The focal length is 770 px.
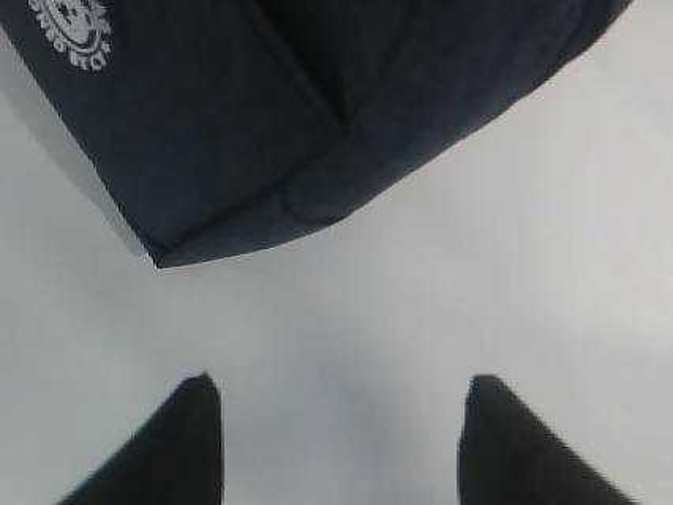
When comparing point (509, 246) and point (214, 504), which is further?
point (509, 246)

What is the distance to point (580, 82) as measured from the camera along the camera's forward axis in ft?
0.91

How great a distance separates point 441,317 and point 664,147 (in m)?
0.11

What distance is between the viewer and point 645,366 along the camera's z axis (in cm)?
26.4

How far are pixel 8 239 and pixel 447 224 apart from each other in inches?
5.18

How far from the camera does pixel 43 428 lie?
0.21m

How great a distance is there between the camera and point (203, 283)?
0.22m

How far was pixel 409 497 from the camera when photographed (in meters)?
0.23

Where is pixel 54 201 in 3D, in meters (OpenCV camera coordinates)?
(-0.079, -0.014, 0.216)

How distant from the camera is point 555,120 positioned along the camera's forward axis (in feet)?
0.89

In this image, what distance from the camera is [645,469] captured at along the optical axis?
25.6 cm

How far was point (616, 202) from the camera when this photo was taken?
0.27m

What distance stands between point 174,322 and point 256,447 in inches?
1.65

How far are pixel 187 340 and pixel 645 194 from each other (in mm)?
169

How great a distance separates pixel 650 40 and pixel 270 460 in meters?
0.20

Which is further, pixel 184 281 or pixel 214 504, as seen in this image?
pixel 184 281

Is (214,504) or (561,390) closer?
(214,504)

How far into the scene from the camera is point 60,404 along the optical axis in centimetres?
20.8

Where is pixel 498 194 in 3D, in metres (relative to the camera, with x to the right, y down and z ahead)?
(0.054, -0.019, 0.259)

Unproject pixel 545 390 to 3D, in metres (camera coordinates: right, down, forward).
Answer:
(0.067, 0.044, 0.252)

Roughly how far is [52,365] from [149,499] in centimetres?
13.8
